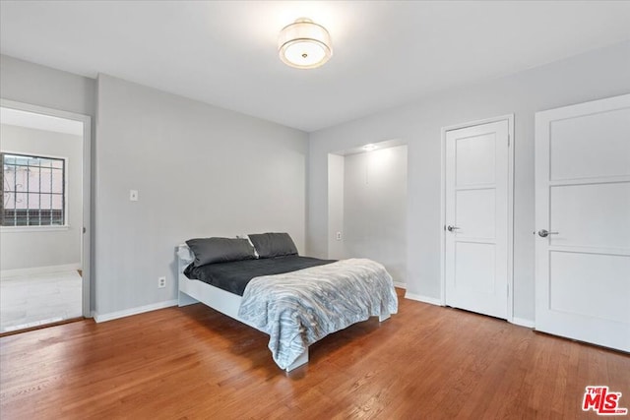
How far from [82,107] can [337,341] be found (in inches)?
139

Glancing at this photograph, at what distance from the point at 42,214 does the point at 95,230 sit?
139 inches

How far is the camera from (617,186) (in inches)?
93.0

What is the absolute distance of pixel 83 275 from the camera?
3.06 m

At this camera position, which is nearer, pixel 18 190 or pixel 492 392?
pixel 492 392

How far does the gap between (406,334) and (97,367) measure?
247 centimetres

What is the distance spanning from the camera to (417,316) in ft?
10.3

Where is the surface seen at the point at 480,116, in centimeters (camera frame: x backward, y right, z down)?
(-317, 181, -102)

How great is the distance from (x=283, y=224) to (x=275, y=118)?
5.49 feet

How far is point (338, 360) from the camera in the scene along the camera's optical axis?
7.27 feet

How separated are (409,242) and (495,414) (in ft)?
7.46

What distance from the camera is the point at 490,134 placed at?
10.2 ft

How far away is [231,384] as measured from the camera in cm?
189

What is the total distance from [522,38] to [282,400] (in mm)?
3231

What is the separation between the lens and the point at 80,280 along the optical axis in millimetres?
4660

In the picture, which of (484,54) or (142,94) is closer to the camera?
(484,54)

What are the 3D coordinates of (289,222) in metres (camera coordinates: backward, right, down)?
(-4.84, -0.42, 0.21)

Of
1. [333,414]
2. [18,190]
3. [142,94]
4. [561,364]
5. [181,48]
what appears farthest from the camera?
[18,190]

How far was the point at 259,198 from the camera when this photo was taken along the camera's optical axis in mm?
4410

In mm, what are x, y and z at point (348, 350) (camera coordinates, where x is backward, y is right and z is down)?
(-2377, 278, 1152)

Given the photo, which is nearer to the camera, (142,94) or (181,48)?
(181,48)

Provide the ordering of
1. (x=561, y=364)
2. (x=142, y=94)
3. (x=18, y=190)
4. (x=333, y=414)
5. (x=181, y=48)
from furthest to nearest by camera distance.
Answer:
(x=18, y=190), (x=142, y=94), (x=181, y=48), (x=561, y=364), (x=333, y=414)

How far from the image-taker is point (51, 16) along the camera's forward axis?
2.14m
